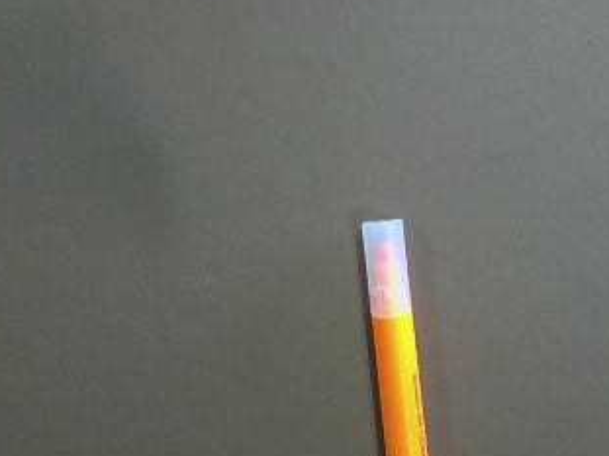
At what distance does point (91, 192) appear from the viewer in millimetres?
353

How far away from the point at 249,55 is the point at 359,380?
0.429ft

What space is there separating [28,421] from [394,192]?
0.161 m

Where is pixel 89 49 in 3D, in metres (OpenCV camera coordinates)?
(-0.080, -0.067, 0.349)

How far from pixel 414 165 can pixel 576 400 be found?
11.1 cm

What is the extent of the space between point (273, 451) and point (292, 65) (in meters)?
0.147

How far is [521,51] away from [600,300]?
102 mm

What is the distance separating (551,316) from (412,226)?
0.065 meters

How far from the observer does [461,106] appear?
1.130 ft

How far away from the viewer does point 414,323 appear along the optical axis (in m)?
0.351

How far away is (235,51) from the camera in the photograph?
347 mm

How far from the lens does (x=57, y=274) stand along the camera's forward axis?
355mm

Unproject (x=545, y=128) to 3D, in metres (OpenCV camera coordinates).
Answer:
(0.093, -0.038, 0.343)

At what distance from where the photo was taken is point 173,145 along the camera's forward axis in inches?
13.78

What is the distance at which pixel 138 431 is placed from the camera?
1.176 feet

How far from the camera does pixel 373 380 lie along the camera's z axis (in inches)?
13.91

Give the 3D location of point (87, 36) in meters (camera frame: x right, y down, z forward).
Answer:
(-0.081, -0.072, 0.349)

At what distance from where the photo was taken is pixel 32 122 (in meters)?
0.352
